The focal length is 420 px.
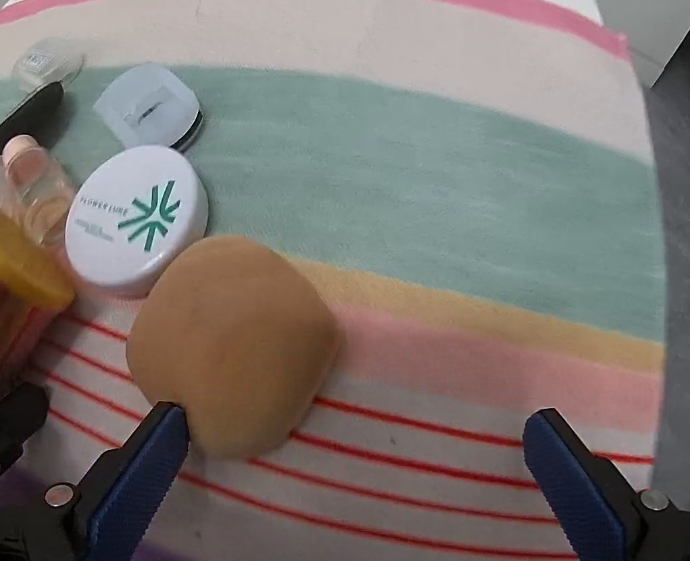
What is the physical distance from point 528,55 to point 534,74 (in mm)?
14

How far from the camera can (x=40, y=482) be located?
0.112 meters

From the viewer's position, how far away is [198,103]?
15.3 centimetres

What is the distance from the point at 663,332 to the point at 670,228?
73.6 centimetres

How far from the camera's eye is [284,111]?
159 millimetres

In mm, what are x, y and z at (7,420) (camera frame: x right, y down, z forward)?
(-112, 45, 98)

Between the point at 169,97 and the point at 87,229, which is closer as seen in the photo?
the point at 87,229

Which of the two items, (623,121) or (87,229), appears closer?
(87,229)

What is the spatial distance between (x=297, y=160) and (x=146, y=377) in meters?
0.092

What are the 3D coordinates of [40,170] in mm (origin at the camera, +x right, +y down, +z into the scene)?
(-133, -49, 142)

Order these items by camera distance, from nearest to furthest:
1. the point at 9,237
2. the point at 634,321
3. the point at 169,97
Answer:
the point at 9,237 → the point at 634,321 → the point at 169,97

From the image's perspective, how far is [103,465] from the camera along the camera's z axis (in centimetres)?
7.4

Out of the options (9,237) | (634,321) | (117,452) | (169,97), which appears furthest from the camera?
(169,97)

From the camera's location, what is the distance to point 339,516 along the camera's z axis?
110 millimetres

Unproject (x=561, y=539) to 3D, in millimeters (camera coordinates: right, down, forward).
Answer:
(70, 84, 103)

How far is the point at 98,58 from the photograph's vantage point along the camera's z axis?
0.598ft

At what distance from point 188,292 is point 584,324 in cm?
13.0

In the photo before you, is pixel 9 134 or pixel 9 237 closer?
pixel 9 237

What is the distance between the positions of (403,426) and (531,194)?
96mm

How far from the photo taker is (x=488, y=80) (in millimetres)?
163

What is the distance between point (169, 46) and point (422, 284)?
6.93 inches

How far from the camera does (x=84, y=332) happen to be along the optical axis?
0.428 ft

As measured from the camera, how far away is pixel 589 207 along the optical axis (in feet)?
0.463
